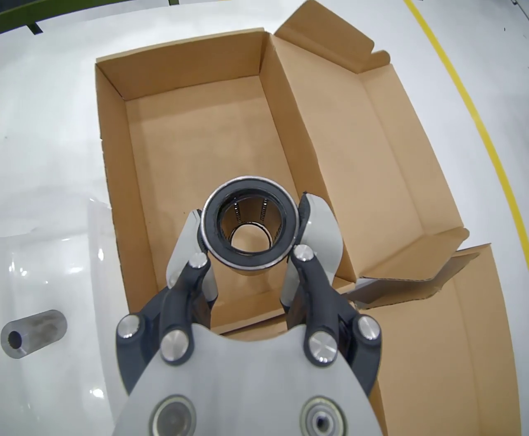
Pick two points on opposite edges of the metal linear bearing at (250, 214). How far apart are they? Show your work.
Real size ~ 5.2 cm
Edge pixels: (246, 270), (253, 176)
Size in pixels = sqrt((253 - 246)**2 + (270 - 176)**2) = 94 px
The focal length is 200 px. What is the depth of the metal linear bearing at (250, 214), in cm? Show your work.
Distance = focal length * real size / size in pixels = 200 * 5.2 / 94 = 11.1 cm
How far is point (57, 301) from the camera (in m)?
0.227
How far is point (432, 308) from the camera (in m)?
0.231
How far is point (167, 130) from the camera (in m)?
0.272
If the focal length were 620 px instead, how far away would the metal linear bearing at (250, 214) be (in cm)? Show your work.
Distance = focal length * real size / size in pixels = 620 * 5.2 / 94 = 34.3 cm
